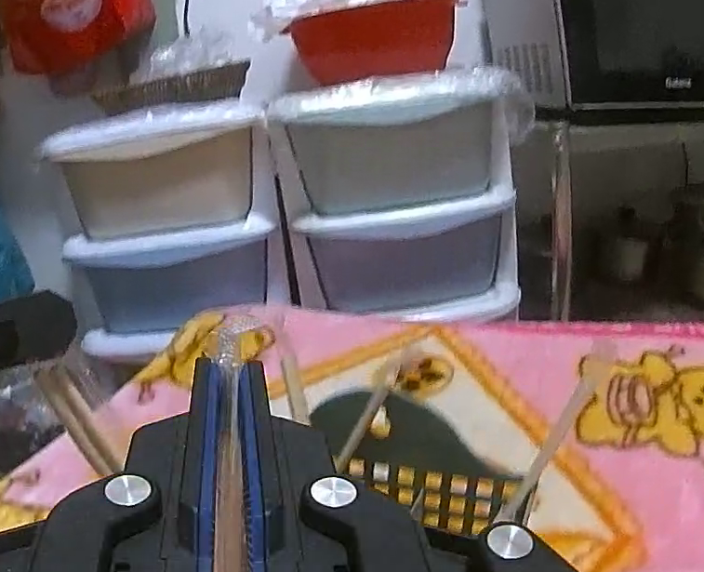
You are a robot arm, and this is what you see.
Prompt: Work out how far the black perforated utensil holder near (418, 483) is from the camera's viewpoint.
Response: 11.8 in

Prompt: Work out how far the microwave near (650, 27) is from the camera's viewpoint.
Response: 27.7 in

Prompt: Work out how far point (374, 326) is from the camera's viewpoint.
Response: 29.2 in

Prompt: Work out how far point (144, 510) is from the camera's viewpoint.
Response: 2.9 in

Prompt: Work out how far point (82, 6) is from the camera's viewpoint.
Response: 30.7 in

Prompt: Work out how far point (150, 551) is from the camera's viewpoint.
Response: 2.8 in

